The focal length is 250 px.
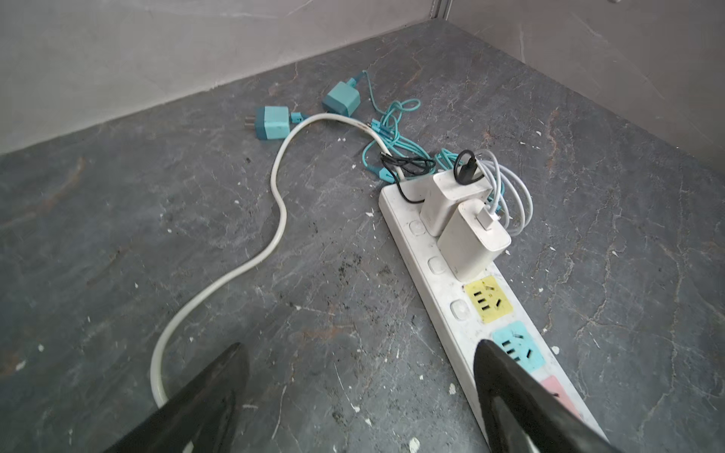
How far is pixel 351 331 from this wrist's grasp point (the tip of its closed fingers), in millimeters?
154

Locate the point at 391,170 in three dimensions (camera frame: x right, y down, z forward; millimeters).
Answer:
(38, -53, 335)

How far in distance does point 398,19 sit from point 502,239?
61.7 centimetres

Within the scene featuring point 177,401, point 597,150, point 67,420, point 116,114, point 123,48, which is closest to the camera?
point 177,401

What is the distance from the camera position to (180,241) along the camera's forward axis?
0.272 metres

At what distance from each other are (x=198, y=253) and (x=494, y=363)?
0.929ft

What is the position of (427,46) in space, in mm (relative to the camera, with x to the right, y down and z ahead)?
(142, -341, 556)

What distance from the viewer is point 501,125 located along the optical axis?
0.427 metres

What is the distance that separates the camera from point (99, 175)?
12.07 inches

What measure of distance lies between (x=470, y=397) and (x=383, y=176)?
23.4 centimetres

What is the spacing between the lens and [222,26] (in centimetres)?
40.0

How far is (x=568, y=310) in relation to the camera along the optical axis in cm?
26.6

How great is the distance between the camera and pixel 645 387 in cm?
23.3

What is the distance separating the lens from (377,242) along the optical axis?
0.957ft

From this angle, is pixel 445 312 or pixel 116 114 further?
pixel 116 114

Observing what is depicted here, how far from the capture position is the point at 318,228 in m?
0.294

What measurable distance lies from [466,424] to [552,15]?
0.704m

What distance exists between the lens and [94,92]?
1.156ft

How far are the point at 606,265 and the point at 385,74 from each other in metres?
0.431

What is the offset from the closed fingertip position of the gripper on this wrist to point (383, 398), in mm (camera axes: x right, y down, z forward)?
(18, 93, 118)

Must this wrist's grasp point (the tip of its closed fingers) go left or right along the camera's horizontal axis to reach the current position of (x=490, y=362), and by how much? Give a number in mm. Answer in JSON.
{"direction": "right", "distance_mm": 42}

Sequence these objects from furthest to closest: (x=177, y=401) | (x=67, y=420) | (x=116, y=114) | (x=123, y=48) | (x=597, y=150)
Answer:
1. (x=597, y=150)
2. (x=116, y=114)
3. (x=123, y=48)
4. (x=67, y=420)
5. (x=177, y=401)

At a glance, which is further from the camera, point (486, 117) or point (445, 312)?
point (486, 117)

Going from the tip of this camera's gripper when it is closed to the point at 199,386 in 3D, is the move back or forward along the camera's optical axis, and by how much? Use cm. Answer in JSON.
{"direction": "back", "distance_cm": 2.0}

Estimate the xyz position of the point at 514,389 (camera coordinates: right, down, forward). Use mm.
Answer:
(41, 45, 69)

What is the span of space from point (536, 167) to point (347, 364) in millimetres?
367

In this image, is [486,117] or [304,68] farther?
[304,68]
